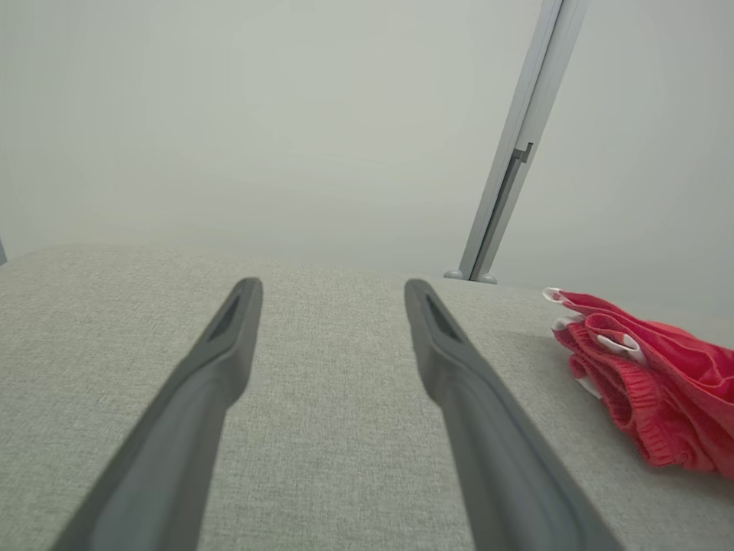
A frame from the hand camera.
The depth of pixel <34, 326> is 0.270 meters.
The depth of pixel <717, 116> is 0.640 meters.
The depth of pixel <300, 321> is 0.325 meters.
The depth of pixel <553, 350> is 0.343 meters.
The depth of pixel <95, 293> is 0.320 meters.
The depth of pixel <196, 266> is 0.394 meters.
